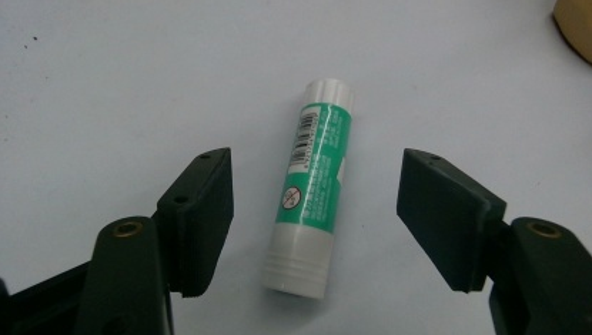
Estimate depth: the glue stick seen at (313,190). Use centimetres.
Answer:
Around 12.6 centimetres.
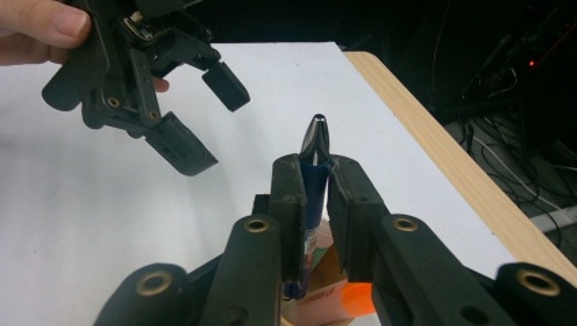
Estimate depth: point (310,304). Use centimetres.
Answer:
Around 17.3 centimetres.
